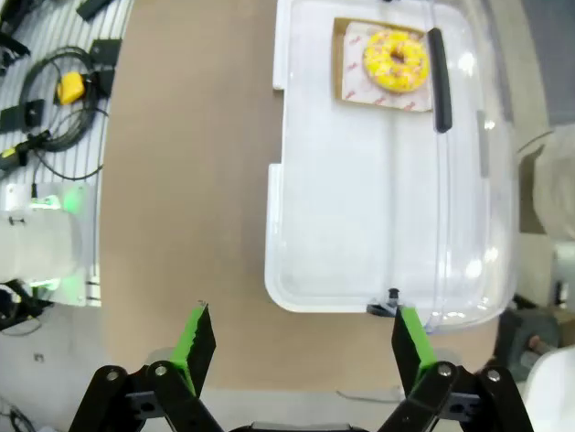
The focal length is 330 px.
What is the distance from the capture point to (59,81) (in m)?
0.534

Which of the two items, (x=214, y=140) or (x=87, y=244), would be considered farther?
(x=87, y=244)

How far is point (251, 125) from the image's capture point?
16.80 inches

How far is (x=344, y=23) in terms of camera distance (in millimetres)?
402

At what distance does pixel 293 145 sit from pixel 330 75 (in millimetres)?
112

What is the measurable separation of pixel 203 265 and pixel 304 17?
37.3 centimetres

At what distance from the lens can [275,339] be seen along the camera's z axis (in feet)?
1.375

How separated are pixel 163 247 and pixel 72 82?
0.422 metres

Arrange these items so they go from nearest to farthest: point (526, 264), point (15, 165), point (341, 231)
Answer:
point (341, 231), point (15, 165), point (526, 264)

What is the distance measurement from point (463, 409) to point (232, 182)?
0.380 metres

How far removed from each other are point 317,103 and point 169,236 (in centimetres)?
26.3

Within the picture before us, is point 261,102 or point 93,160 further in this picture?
point 93,160

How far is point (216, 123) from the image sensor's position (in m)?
0.426

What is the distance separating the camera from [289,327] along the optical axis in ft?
1.380

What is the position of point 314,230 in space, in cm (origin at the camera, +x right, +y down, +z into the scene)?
(3.5, 1.8, 41.6)

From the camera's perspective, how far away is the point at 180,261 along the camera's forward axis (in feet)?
1.381

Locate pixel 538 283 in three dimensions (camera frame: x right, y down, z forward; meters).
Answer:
(1.214, 0.317, 1.251)

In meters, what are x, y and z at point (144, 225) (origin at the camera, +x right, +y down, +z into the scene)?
(-0.193, 0.012, 0.421)

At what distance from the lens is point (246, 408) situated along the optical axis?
1181 millimetres

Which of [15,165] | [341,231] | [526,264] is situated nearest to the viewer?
[341,231]

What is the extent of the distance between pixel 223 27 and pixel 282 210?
28.2 cm

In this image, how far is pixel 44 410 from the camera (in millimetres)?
1246

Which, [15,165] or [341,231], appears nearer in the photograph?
[341,231]
